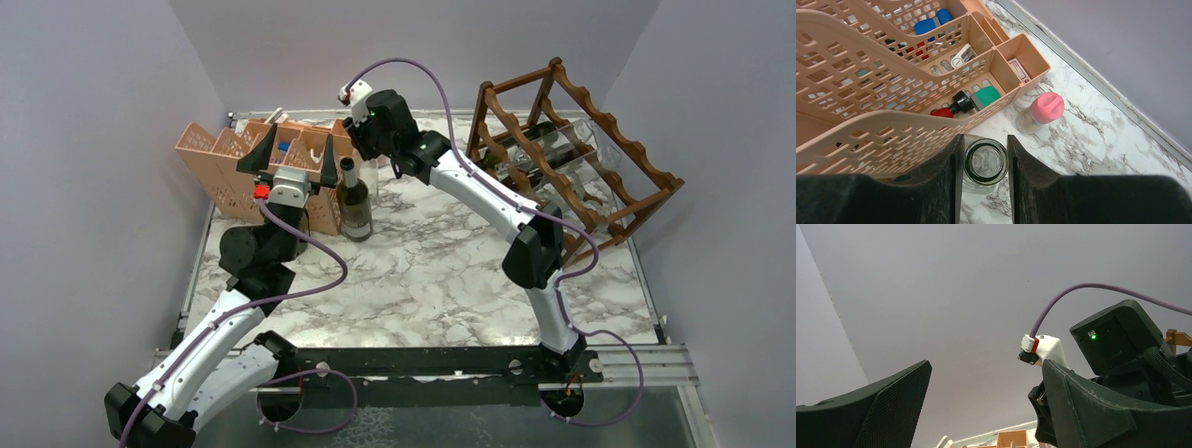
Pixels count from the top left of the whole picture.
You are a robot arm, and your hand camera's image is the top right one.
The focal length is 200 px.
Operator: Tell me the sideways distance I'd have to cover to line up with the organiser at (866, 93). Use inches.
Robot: 6 left
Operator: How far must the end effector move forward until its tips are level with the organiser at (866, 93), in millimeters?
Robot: 95
